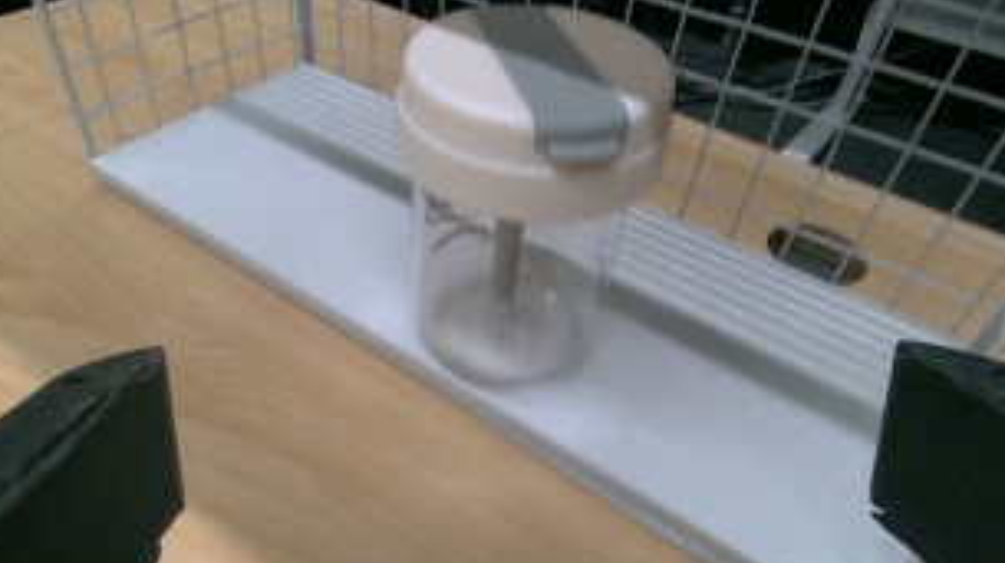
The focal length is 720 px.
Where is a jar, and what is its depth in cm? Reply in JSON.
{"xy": [535, 97], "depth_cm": 18.7}
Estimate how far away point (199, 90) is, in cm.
44.4
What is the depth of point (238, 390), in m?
0.279
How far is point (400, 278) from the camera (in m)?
0.307
